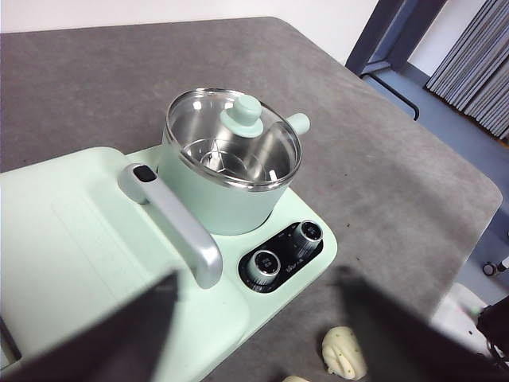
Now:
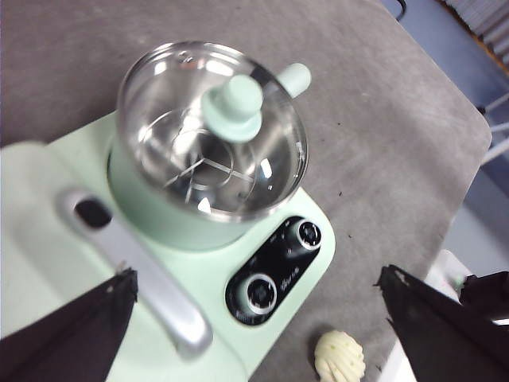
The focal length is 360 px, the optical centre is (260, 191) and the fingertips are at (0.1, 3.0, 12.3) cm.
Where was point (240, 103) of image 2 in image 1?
[246, 109]
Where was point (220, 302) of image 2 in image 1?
[234, 270]
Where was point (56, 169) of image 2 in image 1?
[121, 160]
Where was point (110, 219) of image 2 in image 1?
[155, 178]
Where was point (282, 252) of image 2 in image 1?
[289, 247]
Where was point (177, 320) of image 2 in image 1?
[198, 243]
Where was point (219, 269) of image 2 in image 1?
[235, 248]
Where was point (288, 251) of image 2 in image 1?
[294, 246]
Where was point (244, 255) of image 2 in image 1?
[256, 242]
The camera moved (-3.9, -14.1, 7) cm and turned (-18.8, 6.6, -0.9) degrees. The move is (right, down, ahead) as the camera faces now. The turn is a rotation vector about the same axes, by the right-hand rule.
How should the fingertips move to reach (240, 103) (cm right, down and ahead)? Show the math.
Match in image 1: (246, 109)
Lens distortion: small
With the camera's turn undone = (246, 109) rotated by (18.8, -6.6, 0.9) degrees = (201, -33)
Shift in y = -33 - 103 = -136 px
Pixels from centre = -33 - 191 = -224 px
Depth = (focal length × move down - pixels from centre × move ahead) / shift = (360 × (-14.1) - (-224) × 7) / (-136) = (-5076 - (-1568)) / (-136) = -3508 / (-136) = 25.8 cm
Right of the camera = (x - centre x) × depth / focal length = (240 - 260) × 25.8 / 360 = -1.4 cm
Down from the camera = (y - centre y) × depth / focal length = (103 - 191) × 25.8 / 360 = -6.3 cm
From the fingertips = (right, down, depth) - fingertips = (-1.4, -6.3, 25.8) - (0.1, 3.0, 12.3) = (-1.5, -9.3, 13.5) cm
Would the fingertips close on that exact spot? no
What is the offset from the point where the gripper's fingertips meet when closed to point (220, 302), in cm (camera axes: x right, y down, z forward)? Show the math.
Match in image 1: (234, 270)
Lens distortion: small
With the camera's turn undone = (234, 270) rotated by (18.8, -6.6, 0.9) degrees = (192, 150)
Shift in y = 150 - 302 = -152 px
Pixels from centre = 150 - 191 = -41 px
Depth = (focal length × move down - pixels from centre × move ahead) / shift = (360 × (-14.1) - (-41) × 7) / (-152) = (-5076 - (-287)) / (-152) = -4789 / (-152) = 31.5 cm
Right of the camera = (x - centre x) × depth / focal length = (220 - 260) × 31.5 / 360 = -3.5 cm
Down from the camera = (y - centre y) × depth / focal length = (302 - 191) × 31.5 / 360 = 9.7 cm
From the fingertips = (right, down, depth) - fingertips = (-3.5, 9.7, 31.5) - (0.1, 3.0, 12.3) = (-3.6, 6.7, 19.2) cm
Would the fingertips close on that exact spot? no
